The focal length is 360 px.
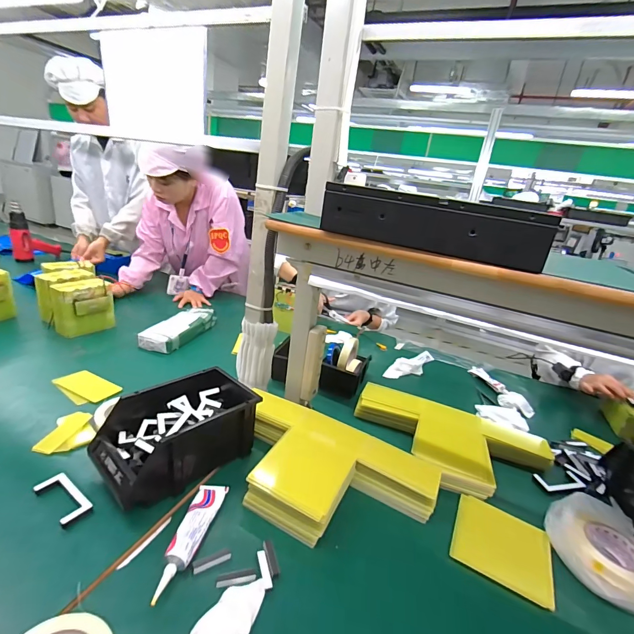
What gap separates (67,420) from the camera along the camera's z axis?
27.54 inches

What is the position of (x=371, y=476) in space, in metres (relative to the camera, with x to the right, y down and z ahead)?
(0.099, 0.288, 0.641)

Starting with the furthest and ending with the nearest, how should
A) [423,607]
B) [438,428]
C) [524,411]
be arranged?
[524,411] → [438,428] → [423,607]

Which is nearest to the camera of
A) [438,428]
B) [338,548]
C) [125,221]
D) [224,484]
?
[338,548]

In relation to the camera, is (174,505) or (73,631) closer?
(73,631)

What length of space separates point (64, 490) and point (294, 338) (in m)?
0.47

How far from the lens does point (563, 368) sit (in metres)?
1.04

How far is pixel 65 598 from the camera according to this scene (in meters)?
0.43

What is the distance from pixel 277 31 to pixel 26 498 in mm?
841

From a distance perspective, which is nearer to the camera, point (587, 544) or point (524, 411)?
point (587, 544)

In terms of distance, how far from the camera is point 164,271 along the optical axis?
177.2cm

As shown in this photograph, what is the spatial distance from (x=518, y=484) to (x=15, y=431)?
3.234 ft

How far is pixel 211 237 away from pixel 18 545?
1087mm

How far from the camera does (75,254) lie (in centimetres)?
153.4

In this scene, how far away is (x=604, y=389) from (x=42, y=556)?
47.24 inches

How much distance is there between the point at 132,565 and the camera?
1.536ft

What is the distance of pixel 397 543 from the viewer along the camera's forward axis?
0.56m

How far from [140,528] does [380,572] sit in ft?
1.17

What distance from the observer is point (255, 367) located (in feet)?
2.68

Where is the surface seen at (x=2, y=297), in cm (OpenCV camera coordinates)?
(-94.3, -5.8, 106.8)

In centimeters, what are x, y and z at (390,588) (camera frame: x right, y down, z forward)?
(10.3, 38.0, 49.7)

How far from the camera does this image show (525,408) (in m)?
0.95

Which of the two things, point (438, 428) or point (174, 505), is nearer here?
point (174, 505)
